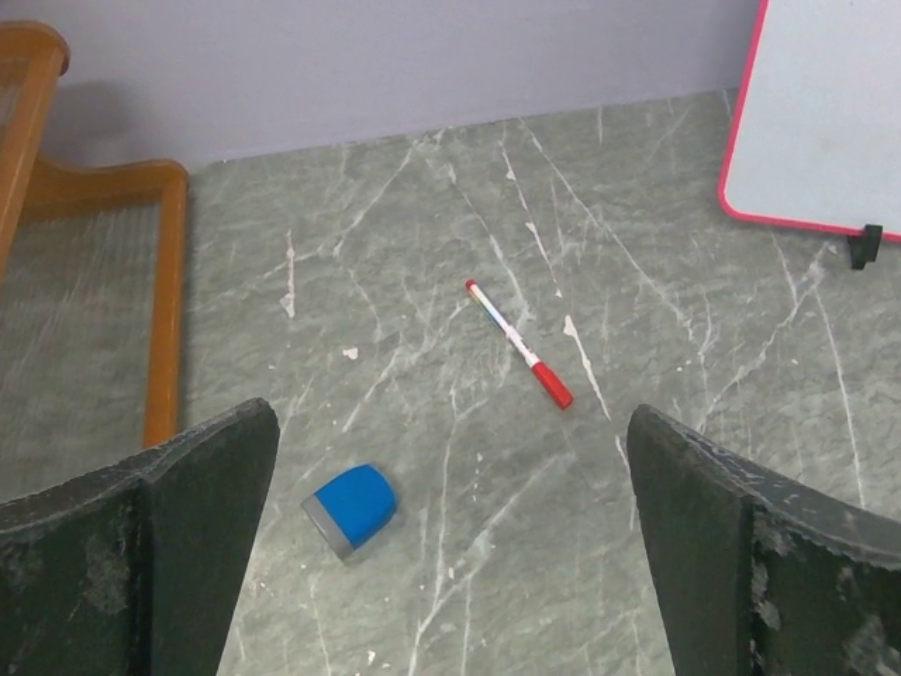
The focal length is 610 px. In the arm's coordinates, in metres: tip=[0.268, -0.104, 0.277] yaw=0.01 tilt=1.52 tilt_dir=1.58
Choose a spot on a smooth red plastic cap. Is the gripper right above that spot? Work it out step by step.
Smooth red plastic cap: at (544, 373)
Spot straight below the gripper: (457, 636)
Error right in the image: about 0.062 m
Error up in the image: about 0.183 m
Image right, in the arm's axes = (cos(yaw), sin(yaw)) = (cos(0.01), sin(0.01)) = (1.000, 0.010)
Image up, in the arm's axes = (-sin(yaw), cos(yaw)) = (-0.010, 1.000)
Move = error right * image right + error up * image up = 0.062 * (1.000, 0.010) + 0.183 * (-0.010, 1.000) = (0.060, 0.184) m
Target = tip + move = (0.268, -0.104) + (0.060, 0.184) = (0.328, 0.080) m
Distance to move = sqrt(0.060^2 + 0.184^2) = 0.194 m
Lined up (within 0.02 m)? 0.194 >= 0.02, so no
